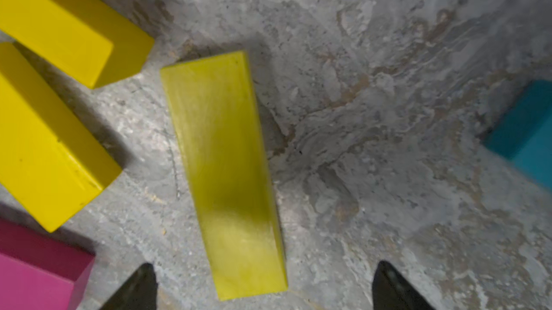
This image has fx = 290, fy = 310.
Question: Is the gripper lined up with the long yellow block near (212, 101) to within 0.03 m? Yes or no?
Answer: No.

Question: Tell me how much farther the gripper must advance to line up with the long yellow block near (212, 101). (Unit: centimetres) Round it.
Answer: 3 cm.

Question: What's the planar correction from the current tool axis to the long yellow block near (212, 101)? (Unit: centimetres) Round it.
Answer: Left: 2 cm, up: 5 cm.

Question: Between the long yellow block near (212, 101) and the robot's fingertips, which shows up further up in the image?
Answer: The long yellow block near (212, 101).

